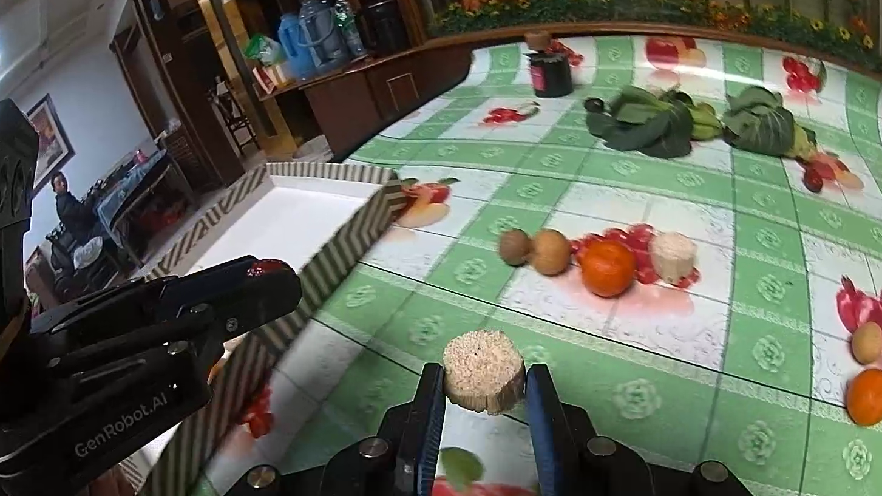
**Which one is physically more compact, the dark bottle or the beige cake-like chunk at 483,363?**
The beige cake-like chunk.

**If a person carried the yellowish fruit at 551,248 to the beige cake-like chunk, would they be moving it farther from the camera or closer to the camera?**
Closer.

**Assess: is the yellowish fruit at 551,248 narrow enough for a finger spread of 10 mm? Reply YES or NO.**
NO.

**Seen from the camera, does the dark bottle have to move closer or farther to get over to the yellowish fruit at 551,248?**
Closer.

**As seen in the frame, should the yellowish fruit at 551,248 be carried up or down to reach the beige cake-like chunk?**
Down.

**Within the camera frame, is the yellowish fruit at 551,248 situated up or down from the dark bottle?**
Down.

